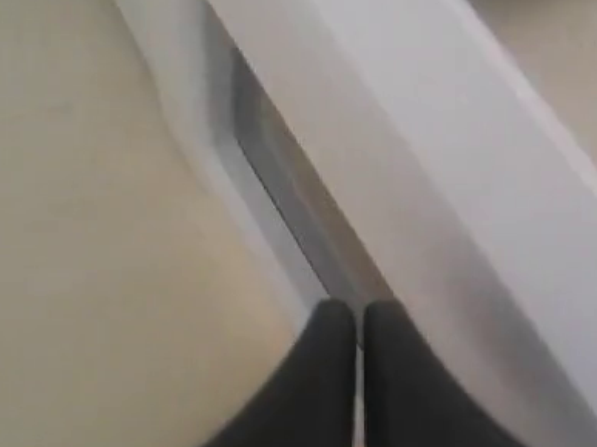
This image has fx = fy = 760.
distance from camera to the spot at pixel x=107, y=42 (mm)?

435

distance from camera to the spot at pixel x=101, y=255 (mm)?

388

distance from camera to the spot at pixel x=133, y=50 (mm)?

433

distance from camera to the spot at pixel x=118, y=307 (mm)?

379

distance from camera to the spot at pixel x=244, y=420 (mm)?

80

distance from camera to the spot at pixel x=371, y=316 (mm)?

110

Distance of the spot at pixel x=73, y=421 from the lens (mm)?

361

